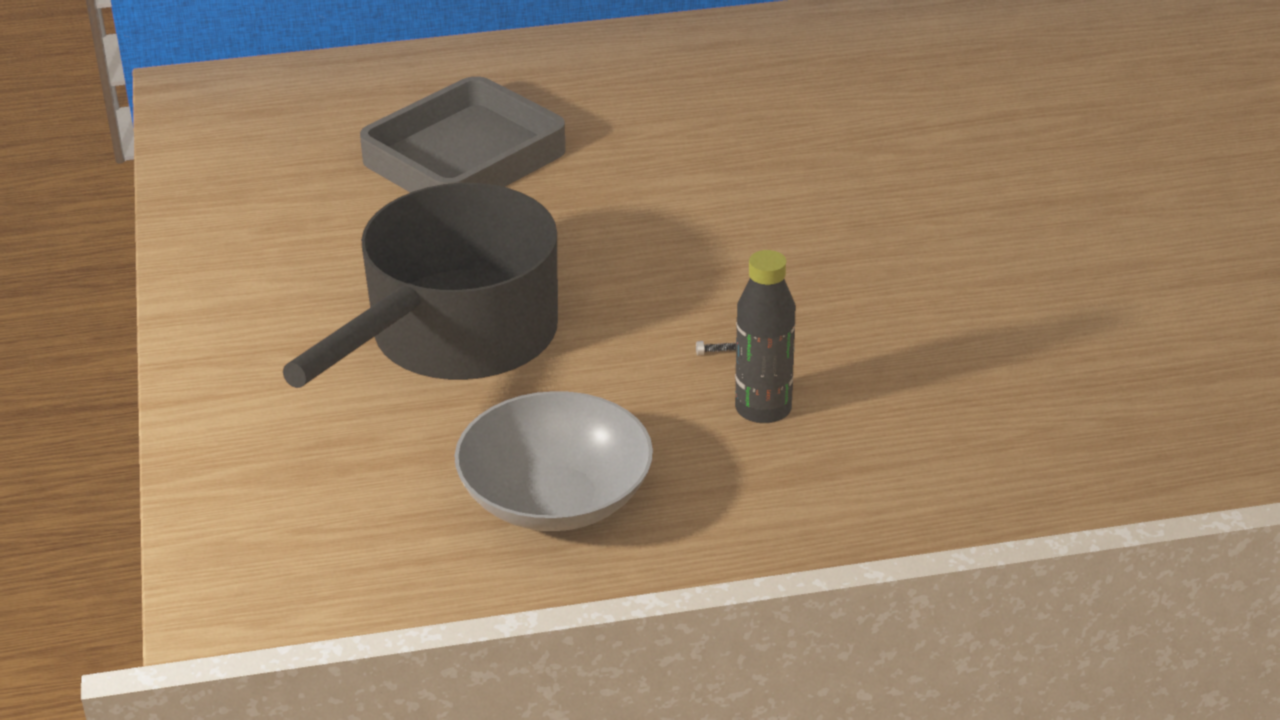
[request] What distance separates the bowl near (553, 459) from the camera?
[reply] 1.77m
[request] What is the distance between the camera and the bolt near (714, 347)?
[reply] 1.89m
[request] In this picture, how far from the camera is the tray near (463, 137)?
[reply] 2.18m
